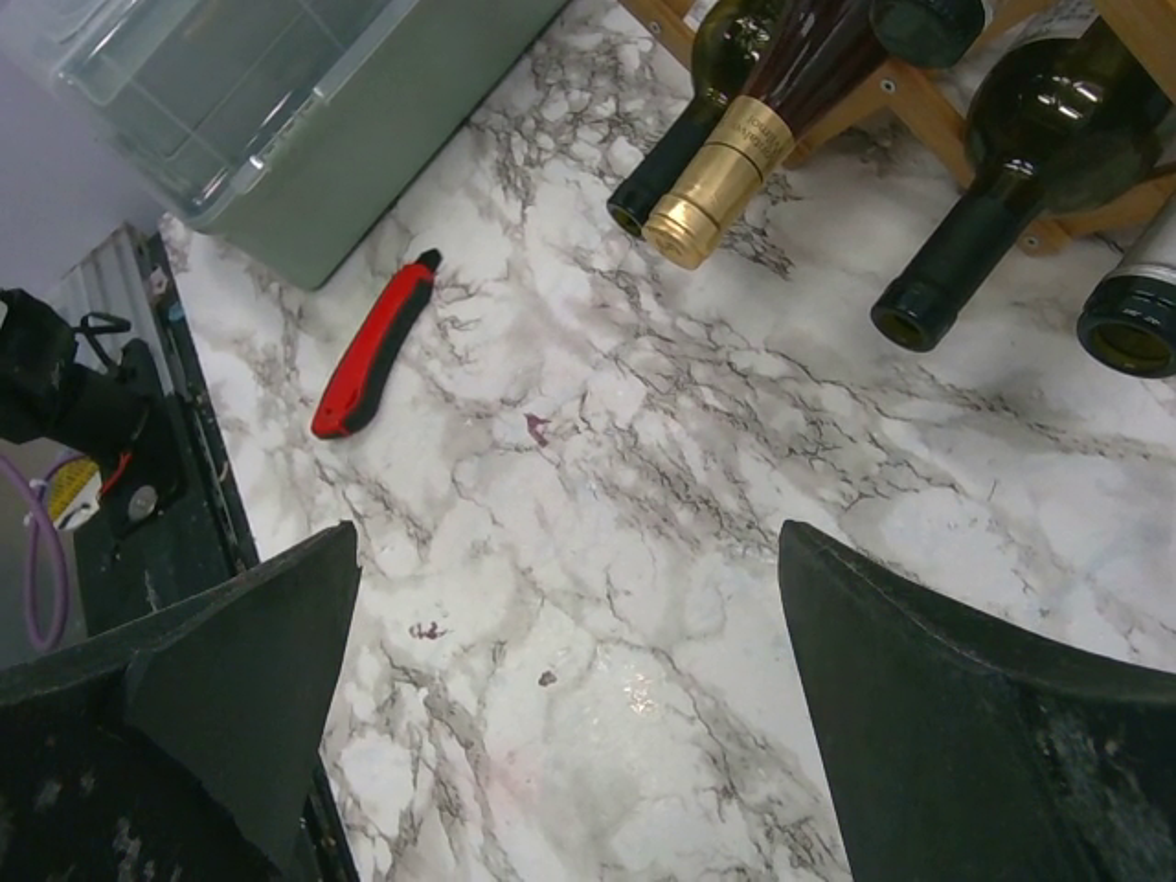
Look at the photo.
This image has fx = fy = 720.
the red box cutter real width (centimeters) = 3.2
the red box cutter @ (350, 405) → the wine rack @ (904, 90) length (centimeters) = 37.0
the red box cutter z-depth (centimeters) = 48.3
